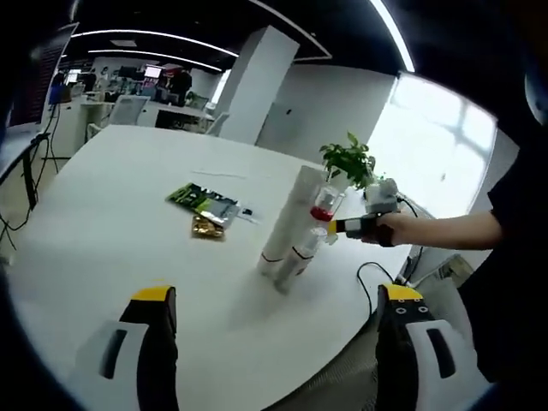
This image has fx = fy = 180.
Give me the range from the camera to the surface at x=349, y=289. 33.0 cm.
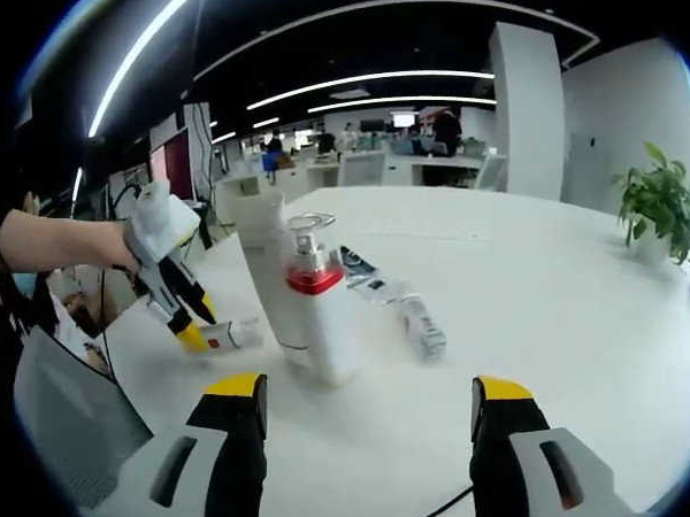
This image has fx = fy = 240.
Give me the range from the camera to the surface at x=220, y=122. 431.4 cm.
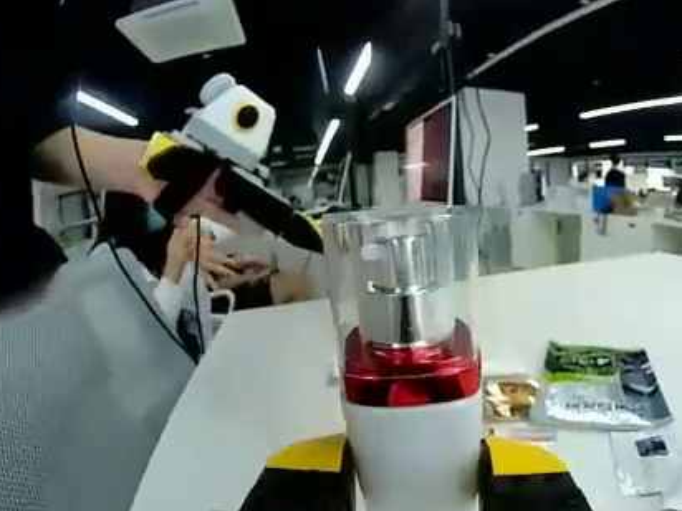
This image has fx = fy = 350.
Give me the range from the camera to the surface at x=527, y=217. 333.2 cm.
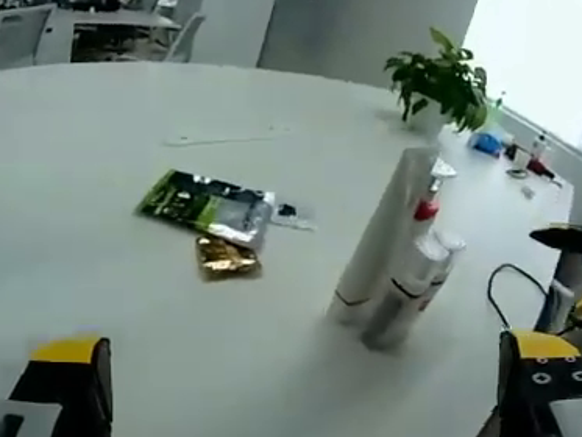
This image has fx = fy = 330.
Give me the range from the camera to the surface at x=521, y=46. 175.7 cm.
